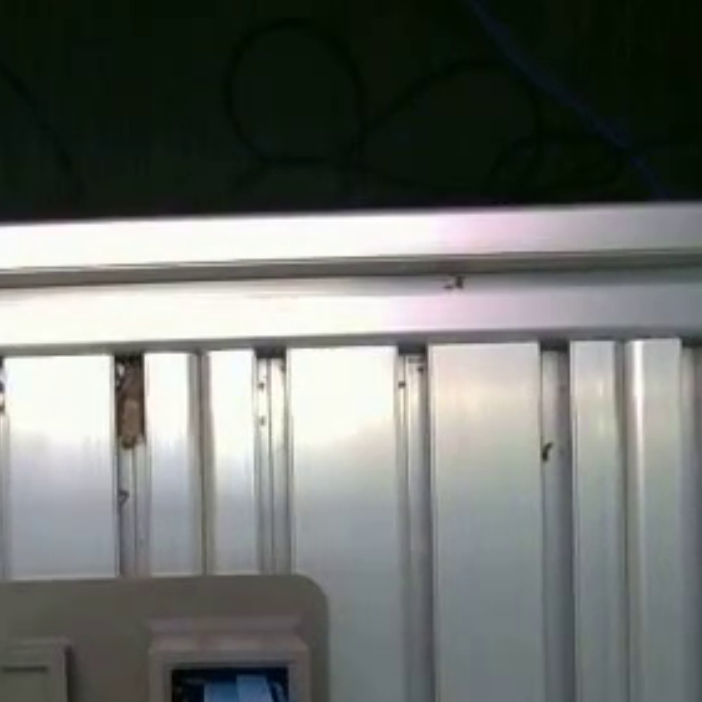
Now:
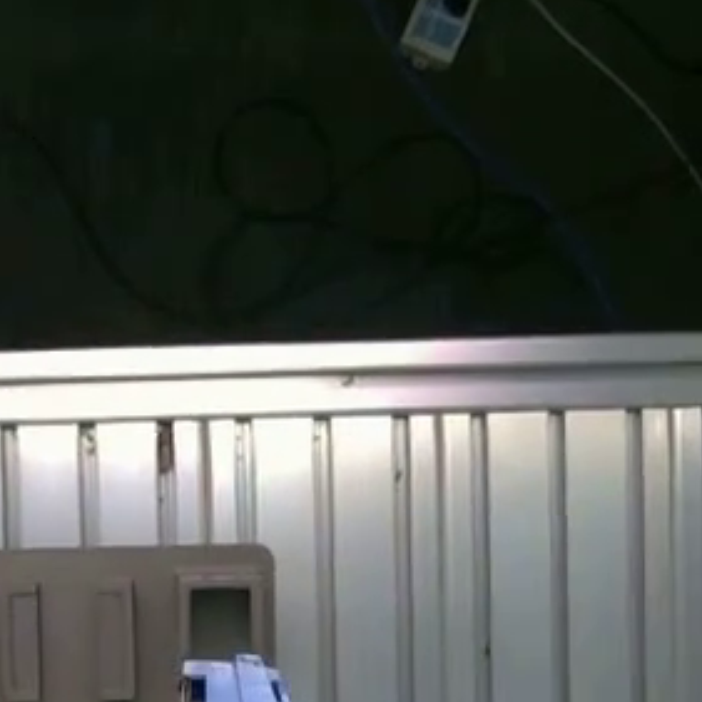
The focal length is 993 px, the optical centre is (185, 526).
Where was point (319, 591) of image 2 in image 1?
[409, 661]
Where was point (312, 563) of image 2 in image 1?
[396, 612]
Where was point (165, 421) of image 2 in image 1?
[130, 354]
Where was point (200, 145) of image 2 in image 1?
[204, 75]
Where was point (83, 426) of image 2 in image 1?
out of view
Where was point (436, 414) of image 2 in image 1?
[618, 340]
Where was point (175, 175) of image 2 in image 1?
[174, 111]
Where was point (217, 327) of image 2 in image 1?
hidden
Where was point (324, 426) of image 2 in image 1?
[416, 363]
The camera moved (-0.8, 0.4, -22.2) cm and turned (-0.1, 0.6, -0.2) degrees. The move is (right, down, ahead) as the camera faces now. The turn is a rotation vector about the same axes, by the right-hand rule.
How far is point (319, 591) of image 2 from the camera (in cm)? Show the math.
Same point in image 1: (409, 661)
Lens distortion: small
With the camera's turn undone = (409, 661) rotated by (0.1, -0.6, 0.2) degrees = (398, 660)
Disparity in x = 398 - 319 = 79 px
Pixels from centre = 398 - 185 = 213 px
Depth = (focal length * move right - pixels from centre * move ahead) / disparity = (993 * (-0.8) - 213 * (-22.2)) / 79 = (-794.4 - (-4728.6)) / 79 = 3934.2 / 79 = 49.8 cm
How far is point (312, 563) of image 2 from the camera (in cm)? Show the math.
Same point in image 1: (396, 612)
Lens distortion: small
With the camera's turn undone = (396, 612) rotated by (0.1, -0.6, 0.2) degrees = (385, 611)
Disparity in x = 385 - 312 = 73 px
Pixels from centre = 385 - 185 = 200 px
Depth = (focal length * move right - pixels from centre * move ahead) / disparity = (993 * (-0.8) - 200 * (-22.2)) / 73 = (-794.4 - (-4440)) / 73 = 3645.6 / 73 = 49.9 cm
